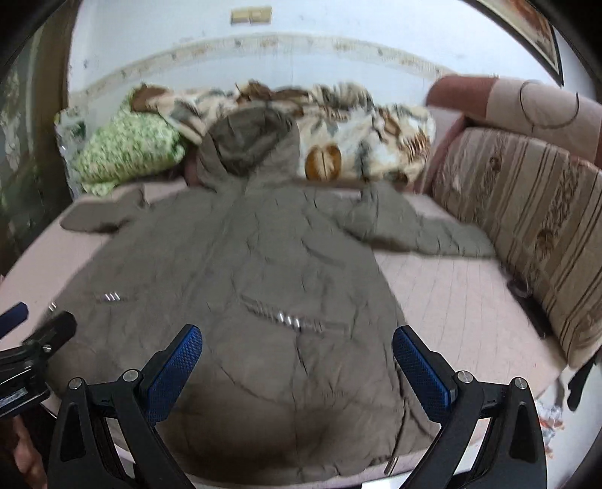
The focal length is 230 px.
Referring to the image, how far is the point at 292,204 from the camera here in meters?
0.504

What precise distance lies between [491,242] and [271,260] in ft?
1.905

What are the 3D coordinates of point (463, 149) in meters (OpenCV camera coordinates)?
(0.554, -0.366, 0.557)

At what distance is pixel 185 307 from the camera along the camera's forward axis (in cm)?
24.2

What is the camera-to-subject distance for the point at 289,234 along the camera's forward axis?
0.403 m

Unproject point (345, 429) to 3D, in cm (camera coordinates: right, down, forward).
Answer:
(4.0, 14.1, 15.3)

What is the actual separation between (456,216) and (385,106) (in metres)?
0.535

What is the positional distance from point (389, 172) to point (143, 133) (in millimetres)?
771

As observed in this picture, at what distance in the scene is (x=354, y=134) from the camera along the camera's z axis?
630mm

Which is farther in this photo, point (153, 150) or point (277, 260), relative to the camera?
point (153, 150)

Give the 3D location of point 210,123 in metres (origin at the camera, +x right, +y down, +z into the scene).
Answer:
(-0.259, -0.406, 0.574)

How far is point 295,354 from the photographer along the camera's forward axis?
210 millimetres

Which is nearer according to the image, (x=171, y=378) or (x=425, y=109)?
(x=171, y=378)

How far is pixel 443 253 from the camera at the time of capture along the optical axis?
16.91 inches

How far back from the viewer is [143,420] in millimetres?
43

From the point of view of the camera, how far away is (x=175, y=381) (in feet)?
0.246

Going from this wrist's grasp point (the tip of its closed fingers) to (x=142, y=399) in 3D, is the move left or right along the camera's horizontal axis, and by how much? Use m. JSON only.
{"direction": "left", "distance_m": 0.054}

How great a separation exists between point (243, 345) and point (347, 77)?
3.371ft

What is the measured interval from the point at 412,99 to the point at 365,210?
0.824 m

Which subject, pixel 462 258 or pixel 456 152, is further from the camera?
pixel 456 152

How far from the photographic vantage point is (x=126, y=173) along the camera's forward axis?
1.968 feet

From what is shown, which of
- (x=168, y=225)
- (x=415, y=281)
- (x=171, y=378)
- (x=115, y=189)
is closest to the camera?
(x=171, y=378)

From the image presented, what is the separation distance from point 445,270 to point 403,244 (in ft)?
0.348

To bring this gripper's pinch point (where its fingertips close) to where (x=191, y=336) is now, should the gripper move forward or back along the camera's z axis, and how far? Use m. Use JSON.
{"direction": "back", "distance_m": 0.033}

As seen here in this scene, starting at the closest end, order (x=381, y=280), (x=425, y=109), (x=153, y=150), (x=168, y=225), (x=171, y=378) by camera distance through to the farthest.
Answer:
(x=171, y=378), (x=381, y=280), (x=168, y=225), (x=153, y=150), (x=425, y=109)

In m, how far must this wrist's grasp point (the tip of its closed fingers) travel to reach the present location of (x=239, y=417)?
0.109

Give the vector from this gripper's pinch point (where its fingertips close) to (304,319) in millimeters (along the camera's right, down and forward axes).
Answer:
(7, 29, 117)
